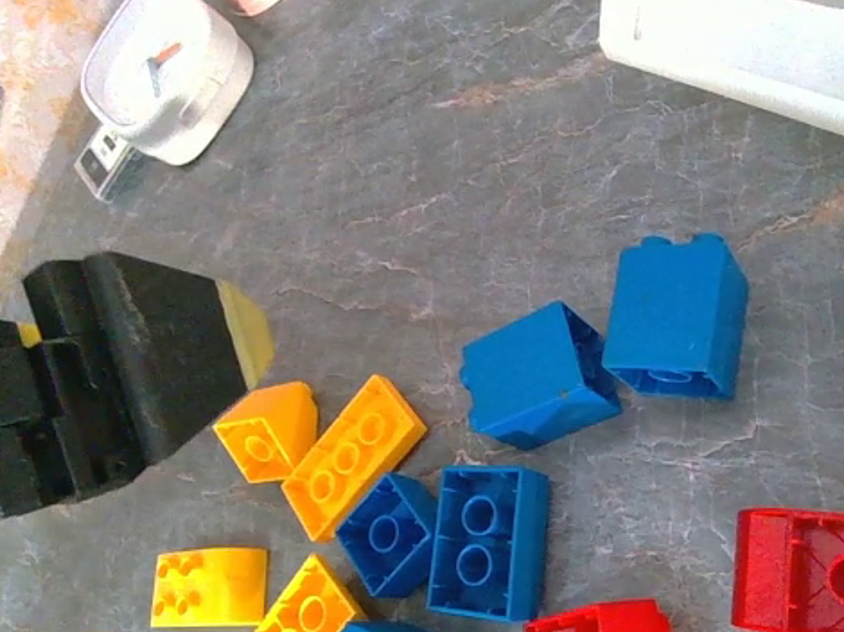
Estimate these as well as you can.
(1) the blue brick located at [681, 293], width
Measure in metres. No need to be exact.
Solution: 0.04 metres.
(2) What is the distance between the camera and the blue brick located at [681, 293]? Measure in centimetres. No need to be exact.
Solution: 20 centimetres.
